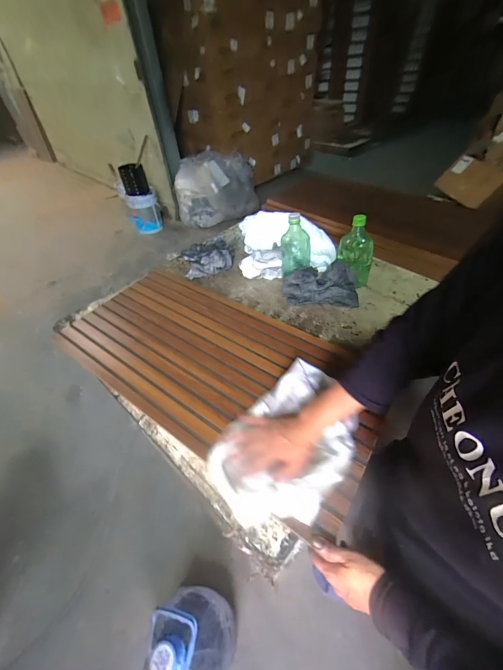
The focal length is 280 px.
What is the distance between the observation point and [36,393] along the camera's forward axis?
1.514m

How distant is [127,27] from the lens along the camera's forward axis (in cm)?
164.8

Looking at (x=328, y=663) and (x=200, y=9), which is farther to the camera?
(x=200, y=9)

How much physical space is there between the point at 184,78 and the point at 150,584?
301.2 cm

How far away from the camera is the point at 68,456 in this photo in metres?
1.371

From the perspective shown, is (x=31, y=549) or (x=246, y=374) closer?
(x=246, y=374)

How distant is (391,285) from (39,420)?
1.751m

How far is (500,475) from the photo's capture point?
19.2cm

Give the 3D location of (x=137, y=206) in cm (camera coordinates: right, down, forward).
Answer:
(-102.1, -115.2, 247.7)

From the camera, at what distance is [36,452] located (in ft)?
4.408

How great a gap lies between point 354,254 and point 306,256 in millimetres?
132

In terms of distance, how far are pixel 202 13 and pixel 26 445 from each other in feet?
8.628

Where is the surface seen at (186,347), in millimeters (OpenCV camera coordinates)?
(-155, 30, 660)

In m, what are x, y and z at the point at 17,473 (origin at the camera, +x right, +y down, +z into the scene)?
(-1.071, 0.636, 1.261)

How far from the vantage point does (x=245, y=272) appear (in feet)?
2.747

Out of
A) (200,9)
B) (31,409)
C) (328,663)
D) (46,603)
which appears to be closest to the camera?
(328,663)

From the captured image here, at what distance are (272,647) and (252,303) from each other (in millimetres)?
1107

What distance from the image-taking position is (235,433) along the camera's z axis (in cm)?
49.1

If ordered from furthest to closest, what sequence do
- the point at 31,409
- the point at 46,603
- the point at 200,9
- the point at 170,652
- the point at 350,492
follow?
the point at 200,9
the point at 31,409
the point at 46,603
the point at 170,652
the point at 350,492

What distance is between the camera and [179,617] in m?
0.620

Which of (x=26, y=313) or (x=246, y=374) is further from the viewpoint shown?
(x=26, y=313)

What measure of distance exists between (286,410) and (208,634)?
61.8 cm

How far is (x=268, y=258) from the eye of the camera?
0.829m
